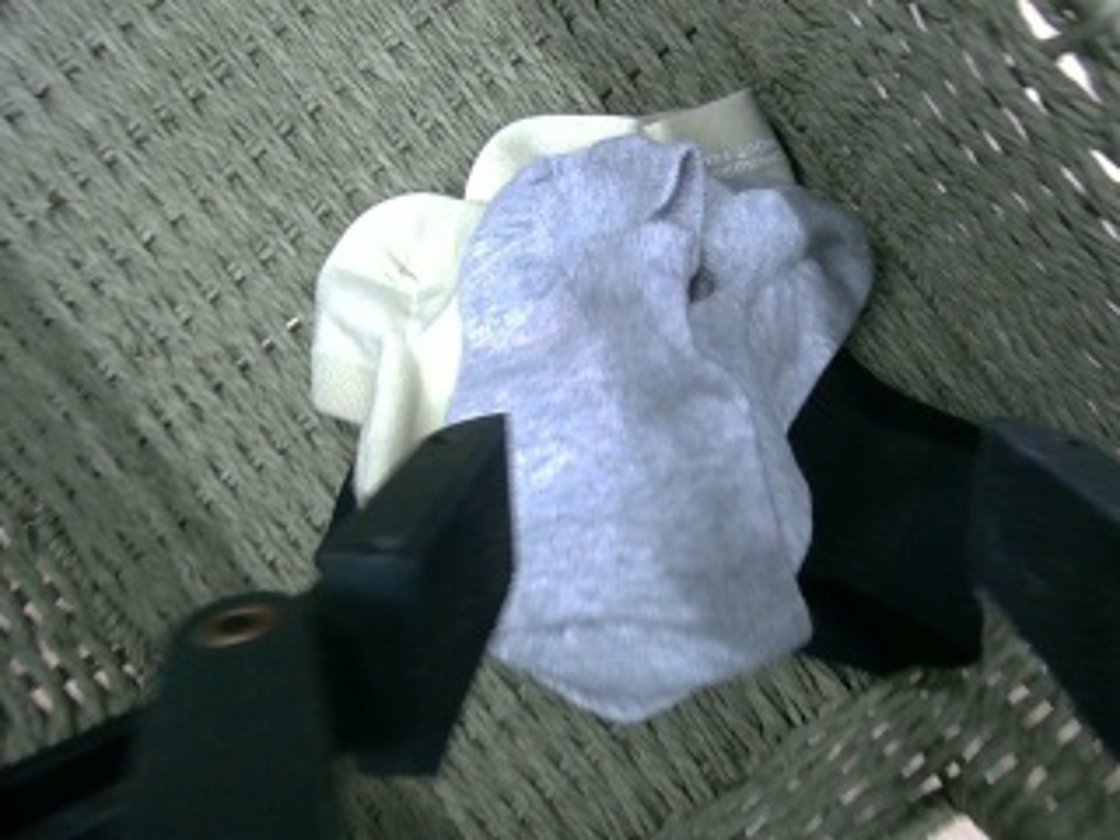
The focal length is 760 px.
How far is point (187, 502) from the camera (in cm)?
22.3
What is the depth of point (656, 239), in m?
0.166
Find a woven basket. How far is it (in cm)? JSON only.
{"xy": [176, 134], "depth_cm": 22.4}
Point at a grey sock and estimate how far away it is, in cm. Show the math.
Pixel: (656, 607)
Opposite edges: (621, 719), (640, 142)
Apparent span = √((640 − 621)² + (719 − 142)²) = 577 px
Actual span ≈ 13.3 cm
Distance = focal length × actual span ÷ apparent span = 760 × 13.3 ÷ 577 = 17.5 cm
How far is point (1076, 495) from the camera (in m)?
0.079
